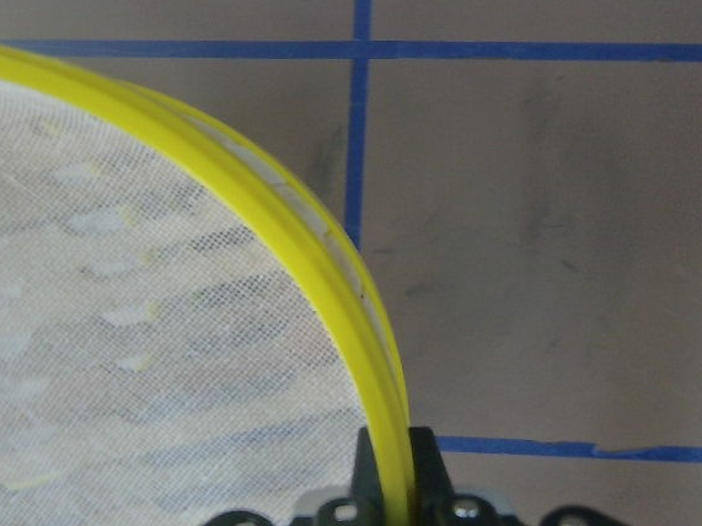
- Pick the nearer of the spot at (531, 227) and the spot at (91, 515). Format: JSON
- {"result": "spot at (91, 515)"}
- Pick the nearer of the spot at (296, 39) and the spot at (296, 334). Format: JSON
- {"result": "spot at (296, 334)"}
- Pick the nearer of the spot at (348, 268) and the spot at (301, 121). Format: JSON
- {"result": "spot at (348, 268)"}
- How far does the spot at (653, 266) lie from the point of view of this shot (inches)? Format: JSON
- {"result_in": 13.1}
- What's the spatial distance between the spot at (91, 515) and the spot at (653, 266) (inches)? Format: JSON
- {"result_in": 12.3}
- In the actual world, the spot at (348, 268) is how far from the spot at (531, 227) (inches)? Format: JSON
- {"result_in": 9.0}
